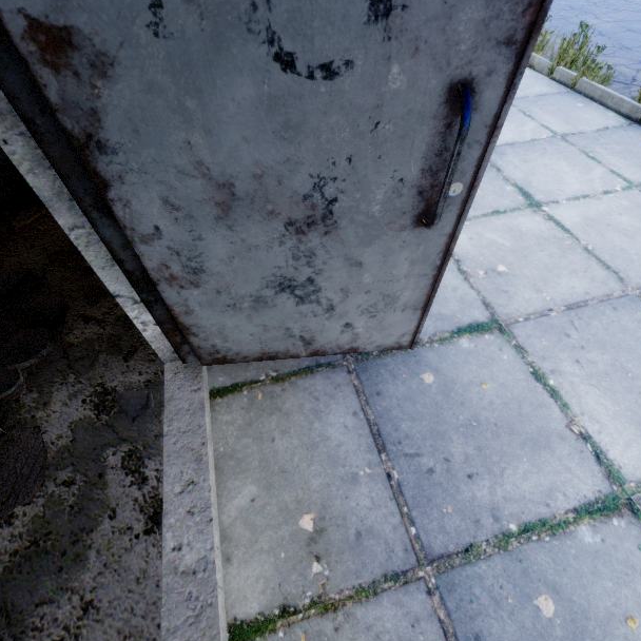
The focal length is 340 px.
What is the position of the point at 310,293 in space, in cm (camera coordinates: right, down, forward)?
(-4, -12, 144)

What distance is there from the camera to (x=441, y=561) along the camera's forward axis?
4.60 feet

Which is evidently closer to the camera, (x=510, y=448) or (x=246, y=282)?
(x=246, y=282)

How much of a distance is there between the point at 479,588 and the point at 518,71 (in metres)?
1.76

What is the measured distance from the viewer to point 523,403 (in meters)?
1.80

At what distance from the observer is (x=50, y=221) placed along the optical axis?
8.56 ft

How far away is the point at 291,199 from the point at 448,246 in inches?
25.0

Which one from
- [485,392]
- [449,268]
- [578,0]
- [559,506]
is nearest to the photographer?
[559,506]

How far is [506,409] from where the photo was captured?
5.86 feet

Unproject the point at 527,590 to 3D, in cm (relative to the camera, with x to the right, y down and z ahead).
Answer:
(81, 106, 135)

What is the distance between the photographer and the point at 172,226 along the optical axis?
3.64 ft

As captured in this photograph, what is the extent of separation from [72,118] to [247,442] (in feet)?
4.69

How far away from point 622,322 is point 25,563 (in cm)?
327

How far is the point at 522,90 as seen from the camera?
14.2 ft

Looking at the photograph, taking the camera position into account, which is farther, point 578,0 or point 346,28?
point 578,0

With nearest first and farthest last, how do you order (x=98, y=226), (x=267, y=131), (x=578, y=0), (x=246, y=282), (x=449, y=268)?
1. (x=267, y=131)
2. (x=98, y=226)
3. (x=246, y=282)
4. (x=449, y=268)
5. (x=578, y=0)

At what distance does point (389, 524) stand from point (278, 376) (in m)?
0.89

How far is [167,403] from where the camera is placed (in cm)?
171

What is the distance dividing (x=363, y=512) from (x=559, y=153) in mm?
3821

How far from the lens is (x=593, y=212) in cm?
278

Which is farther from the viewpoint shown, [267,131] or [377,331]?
[377,331]

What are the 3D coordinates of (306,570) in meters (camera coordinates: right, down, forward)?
(-0.06, 1.02, 1.39)

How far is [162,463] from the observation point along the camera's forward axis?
1541 mm
